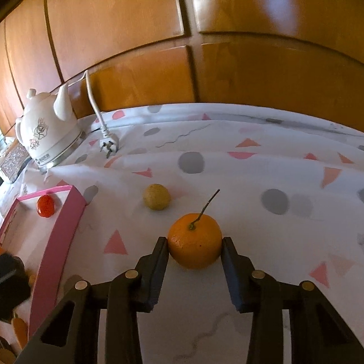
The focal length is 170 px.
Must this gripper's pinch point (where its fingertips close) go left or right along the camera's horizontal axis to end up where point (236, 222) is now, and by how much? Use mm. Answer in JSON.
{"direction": "right", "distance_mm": 38}

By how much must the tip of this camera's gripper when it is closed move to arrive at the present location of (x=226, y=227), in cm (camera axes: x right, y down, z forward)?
(2.9, -0.7, 1.8)

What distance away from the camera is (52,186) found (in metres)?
0.236

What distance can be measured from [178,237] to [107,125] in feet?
1.118

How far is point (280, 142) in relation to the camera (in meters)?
0.212

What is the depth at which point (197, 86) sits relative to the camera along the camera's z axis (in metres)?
0.286

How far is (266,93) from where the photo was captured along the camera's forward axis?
0.247 m

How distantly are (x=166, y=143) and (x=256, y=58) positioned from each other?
211 mm

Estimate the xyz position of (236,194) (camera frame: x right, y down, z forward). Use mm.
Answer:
(54, 12, 165)

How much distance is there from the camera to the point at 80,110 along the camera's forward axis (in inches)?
15.82

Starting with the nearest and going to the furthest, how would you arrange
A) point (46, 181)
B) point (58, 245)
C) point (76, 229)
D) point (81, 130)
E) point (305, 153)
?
1. point (58, 245)
2. point (76, 229)
3. point (305, 153)
4. point (46, 181)
5. point (81, 130)

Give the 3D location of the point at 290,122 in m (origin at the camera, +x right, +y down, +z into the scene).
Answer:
(0.185, -0.109, 0.244)

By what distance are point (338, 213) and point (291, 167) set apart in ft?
0.248

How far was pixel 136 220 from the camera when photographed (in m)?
0.160

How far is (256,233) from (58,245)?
19.0 centimetres

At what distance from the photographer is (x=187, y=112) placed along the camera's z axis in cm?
29.7

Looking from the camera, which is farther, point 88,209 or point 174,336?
point 88,209

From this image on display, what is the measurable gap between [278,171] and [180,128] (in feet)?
0.569

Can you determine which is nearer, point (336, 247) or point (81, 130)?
point (336, 247)

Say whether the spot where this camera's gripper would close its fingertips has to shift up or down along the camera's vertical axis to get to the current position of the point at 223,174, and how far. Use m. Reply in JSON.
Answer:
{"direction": "up", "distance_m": 0.055}

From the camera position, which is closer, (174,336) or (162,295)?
(174,336)

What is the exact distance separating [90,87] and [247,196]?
288mm

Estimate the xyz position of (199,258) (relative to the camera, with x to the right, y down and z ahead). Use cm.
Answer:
(1.0, 4.7, 9.8)

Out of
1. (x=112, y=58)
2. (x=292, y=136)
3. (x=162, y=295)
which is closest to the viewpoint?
(x=162, y=295)

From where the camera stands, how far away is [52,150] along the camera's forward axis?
296 mm

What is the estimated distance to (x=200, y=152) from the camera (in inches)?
7.47

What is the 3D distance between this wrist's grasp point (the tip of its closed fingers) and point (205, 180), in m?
0.077
